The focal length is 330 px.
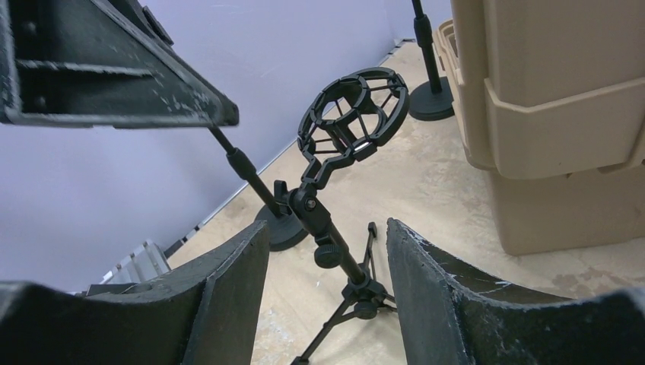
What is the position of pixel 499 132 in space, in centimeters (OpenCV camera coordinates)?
(8.1, -2.6, 15.5)

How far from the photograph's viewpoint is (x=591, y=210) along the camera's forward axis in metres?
0.27

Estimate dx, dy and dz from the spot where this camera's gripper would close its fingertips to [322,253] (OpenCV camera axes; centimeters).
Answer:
(-0.3, 2.6, 11.1)

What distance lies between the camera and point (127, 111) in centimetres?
15.2

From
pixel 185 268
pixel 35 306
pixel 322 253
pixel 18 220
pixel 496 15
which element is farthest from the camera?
pixel 18 220

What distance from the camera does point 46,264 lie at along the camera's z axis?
541mm

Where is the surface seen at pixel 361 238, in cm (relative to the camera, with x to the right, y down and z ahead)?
(4.4, 6.8, 44.0)

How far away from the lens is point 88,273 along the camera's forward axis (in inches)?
23.03

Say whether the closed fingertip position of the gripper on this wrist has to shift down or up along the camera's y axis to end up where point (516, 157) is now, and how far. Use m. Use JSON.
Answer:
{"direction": "up", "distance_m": 0.041}

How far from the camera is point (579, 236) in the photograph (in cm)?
29.9

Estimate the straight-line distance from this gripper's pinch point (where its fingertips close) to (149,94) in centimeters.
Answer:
10.7

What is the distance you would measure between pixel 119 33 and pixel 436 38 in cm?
31.9

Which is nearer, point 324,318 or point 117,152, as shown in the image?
point 324,318

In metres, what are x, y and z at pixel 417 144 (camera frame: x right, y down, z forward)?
(0.141, -0.067, 0.520)

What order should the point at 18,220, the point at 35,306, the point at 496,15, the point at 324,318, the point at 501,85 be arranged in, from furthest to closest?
1. the point at 18,220
2. the point at 324,318
3. the point at 501,85
4. the point at 496,15
5. the point at 35,306

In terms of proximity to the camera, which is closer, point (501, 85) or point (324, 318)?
point (501, 85)

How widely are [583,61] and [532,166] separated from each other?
0.187 ft

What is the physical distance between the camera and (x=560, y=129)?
0.467 feet

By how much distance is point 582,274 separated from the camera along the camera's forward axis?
1.000ft

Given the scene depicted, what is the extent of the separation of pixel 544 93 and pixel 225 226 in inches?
21.10

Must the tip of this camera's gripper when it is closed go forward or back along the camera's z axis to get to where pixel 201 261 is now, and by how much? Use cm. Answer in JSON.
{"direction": "back", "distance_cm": 5.3}

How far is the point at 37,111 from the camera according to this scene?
5.46 inches

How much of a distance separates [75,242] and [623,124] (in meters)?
0.70

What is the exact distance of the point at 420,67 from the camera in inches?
26.71

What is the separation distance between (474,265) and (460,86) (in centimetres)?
24.9

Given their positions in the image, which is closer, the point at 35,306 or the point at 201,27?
the point at 35,306

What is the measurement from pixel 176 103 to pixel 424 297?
0.14m
